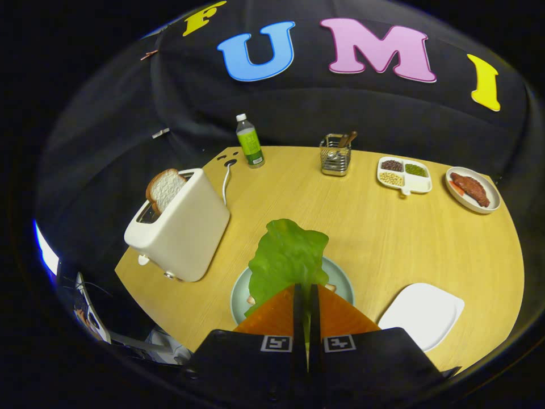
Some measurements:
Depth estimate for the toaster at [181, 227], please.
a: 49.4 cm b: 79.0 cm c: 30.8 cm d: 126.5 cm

c

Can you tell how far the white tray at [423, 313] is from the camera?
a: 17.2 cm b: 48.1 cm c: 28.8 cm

a

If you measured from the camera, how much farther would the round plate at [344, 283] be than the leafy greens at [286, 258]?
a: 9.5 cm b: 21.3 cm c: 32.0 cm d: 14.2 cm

a

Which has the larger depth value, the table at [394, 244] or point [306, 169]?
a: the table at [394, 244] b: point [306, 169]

b

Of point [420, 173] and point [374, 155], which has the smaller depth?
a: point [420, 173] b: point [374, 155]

a

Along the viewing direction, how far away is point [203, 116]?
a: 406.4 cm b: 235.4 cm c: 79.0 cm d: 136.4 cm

c

